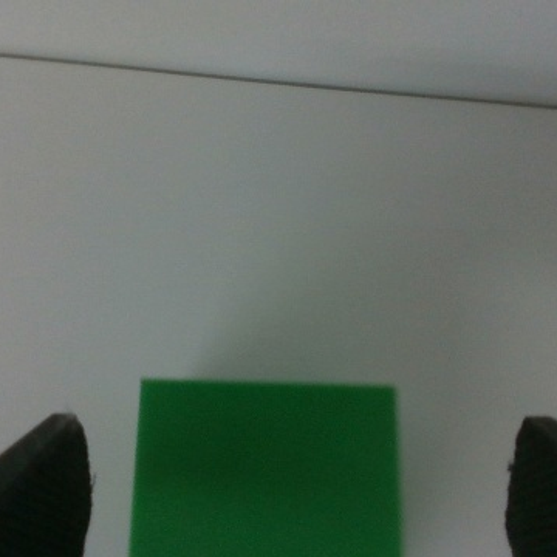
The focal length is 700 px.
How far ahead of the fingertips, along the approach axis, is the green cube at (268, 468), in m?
0.033 m.
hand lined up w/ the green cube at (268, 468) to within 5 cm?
Yep.
